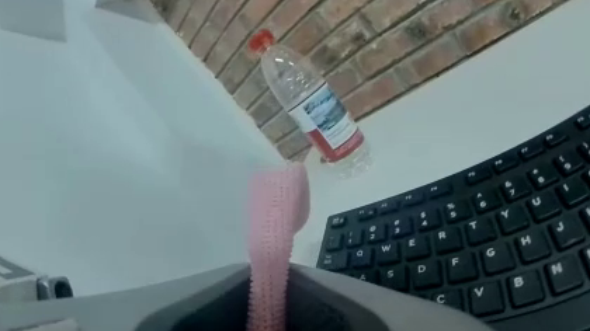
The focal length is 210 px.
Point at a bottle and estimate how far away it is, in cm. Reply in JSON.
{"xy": [299, 87], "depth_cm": 24.6}
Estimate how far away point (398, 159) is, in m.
0.242
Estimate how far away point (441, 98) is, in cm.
26.2
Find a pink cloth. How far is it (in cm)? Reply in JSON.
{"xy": [280, 194], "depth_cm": 10.0}
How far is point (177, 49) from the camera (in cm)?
51.3
